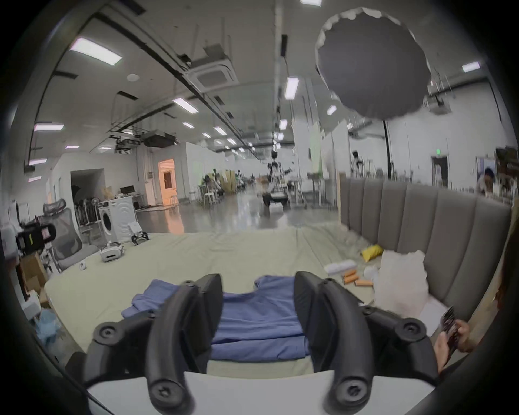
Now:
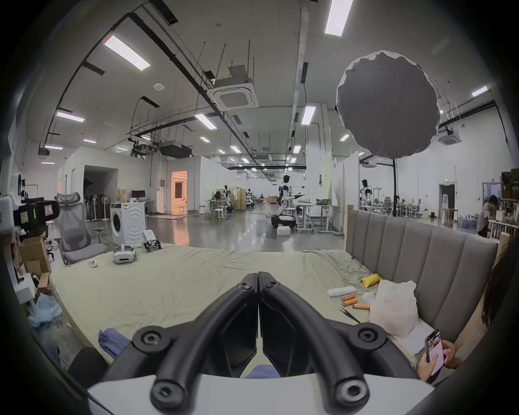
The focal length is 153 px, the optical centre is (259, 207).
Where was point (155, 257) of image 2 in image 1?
[142, 248]
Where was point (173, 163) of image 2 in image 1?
[159, 153]
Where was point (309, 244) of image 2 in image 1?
[303, 219]
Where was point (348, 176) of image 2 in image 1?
[337, 148]
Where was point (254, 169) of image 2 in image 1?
[241, 150]
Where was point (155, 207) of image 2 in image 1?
[146, 201]
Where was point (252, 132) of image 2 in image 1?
[236, 112]
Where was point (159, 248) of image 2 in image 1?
[146, 239]
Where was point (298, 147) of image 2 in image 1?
[284, 122]
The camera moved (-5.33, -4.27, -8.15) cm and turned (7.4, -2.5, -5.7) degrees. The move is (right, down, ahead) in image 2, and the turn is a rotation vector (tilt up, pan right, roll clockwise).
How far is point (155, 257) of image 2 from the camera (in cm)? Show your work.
Same point in image 1: (142, 248)
Lens distortion: too large to triangulate
Estimated depth ≈ 97.6 cm
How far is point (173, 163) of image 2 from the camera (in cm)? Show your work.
Same point in image 1: (159, 153)
Lens distortion: too large to triangulate
Estimated depth ≈ 718.8 cm
